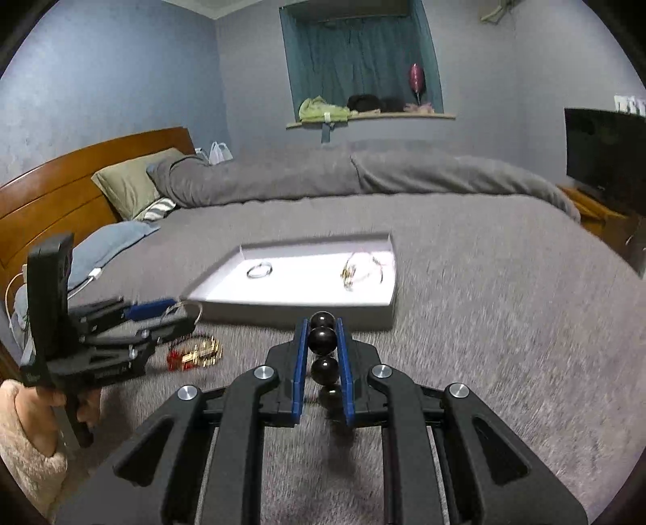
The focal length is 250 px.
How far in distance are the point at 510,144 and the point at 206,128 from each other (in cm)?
291.8

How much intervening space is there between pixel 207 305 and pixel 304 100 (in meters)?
2.50

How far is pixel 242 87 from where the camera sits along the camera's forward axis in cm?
199.7

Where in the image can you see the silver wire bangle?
(189, 313)

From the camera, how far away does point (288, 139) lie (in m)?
2.23

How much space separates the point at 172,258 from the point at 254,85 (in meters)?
2.31

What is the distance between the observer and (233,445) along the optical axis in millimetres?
45

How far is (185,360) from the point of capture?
24.1cm

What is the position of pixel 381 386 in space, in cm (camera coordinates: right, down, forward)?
(1.9, 3.8, 6.9)

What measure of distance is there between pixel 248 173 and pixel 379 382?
42.93 inches

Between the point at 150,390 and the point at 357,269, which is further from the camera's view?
the point at 357,269

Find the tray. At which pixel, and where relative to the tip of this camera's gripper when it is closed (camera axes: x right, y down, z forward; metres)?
(291, 311), offset (-0.032, 0.013, 0.137)

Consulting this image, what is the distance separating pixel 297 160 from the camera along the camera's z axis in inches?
40.70

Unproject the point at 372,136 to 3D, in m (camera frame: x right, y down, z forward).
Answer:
(0.491, -1.200, 2.065)

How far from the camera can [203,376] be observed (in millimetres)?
225

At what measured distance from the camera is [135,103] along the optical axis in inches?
43.59

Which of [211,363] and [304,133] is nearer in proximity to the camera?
[211,363]

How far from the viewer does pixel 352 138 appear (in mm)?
2120

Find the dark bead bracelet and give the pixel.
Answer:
(323, 339)

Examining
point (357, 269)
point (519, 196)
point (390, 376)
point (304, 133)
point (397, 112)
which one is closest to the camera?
point (390, 376)
